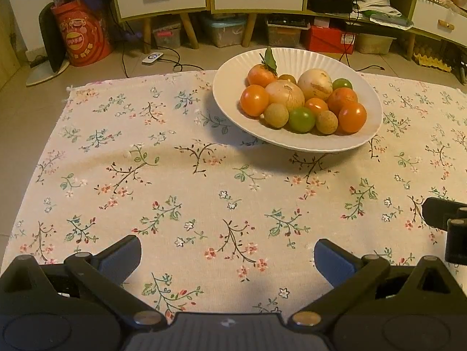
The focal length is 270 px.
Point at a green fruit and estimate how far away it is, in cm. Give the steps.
Pixel: (301, 119)
Endpoints: (288, 119), (315, 119)
Apparent size = 315 - 288 = 27 px
True size: about 2.9 cm
Depth = focal length * true size / apparent size = 270 * 2.9 / 27 = 29.0 cm
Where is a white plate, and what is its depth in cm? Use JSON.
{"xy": [293, 61], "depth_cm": 36.3}
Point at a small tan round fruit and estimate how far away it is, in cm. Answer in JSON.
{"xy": [327, 122], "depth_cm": 27.1}
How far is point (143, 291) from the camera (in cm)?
20.5
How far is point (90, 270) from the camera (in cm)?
8.0
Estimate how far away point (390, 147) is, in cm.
29.2
